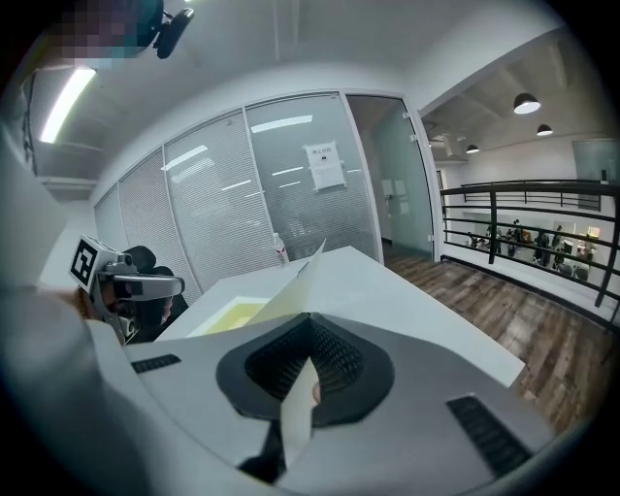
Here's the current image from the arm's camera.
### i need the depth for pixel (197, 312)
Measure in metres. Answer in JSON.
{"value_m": 0.56}

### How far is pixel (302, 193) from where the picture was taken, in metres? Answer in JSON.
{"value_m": 1.36}

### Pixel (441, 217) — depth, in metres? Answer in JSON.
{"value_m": 1.49}

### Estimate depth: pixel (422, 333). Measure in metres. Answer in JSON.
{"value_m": 0.25}

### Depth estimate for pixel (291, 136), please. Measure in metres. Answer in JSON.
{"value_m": 1.23}

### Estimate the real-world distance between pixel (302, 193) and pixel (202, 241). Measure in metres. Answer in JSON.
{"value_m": 1.16}

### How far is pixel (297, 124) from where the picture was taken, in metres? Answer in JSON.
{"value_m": 1.21}

